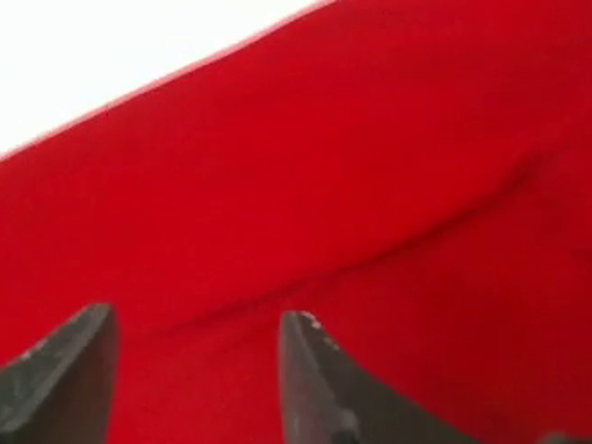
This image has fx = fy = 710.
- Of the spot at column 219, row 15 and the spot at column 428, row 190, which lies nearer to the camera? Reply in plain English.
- Of the spot at column 219, row 15 and the spot at column 428, row 190, nearest the camera position is the spot at column 428, row 190.
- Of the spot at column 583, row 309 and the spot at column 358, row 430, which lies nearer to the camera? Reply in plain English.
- Of the spot at column 583, row 309 and the spot at column 358, row 430, nearest the camera position is the spot at column 358, row 430.
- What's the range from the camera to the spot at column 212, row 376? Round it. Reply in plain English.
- The depth of the spot at column 212, row 376 is 14 inches.
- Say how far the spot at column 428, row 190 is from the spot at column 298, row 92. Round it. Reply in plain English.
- The straight-line distance between the spot at column 428, row 190 and the spot at column 298, row 92 is 3 inches.
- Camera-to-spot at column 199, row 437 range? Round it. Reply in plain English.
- Along the camera's viewing axis, the spot at column 199, row 437 is 14 inches out.
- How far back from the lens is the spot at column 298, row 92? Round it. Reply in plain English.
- From where the picture was taken, the spot at column 298, row 92 is about 13 inches away.
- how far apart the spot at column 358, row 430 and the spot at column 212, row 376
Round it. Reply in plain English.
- Measured point to point, the spot at column 358, row 430 and the spot at column 212, row 376 are 11 inches apart.
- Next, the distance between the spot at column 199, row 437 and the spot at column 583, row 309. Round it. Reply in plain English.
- Taking depth into account, the spot at column 199, row 437 and the spot at column 583, row 309 are 7 inches apart.
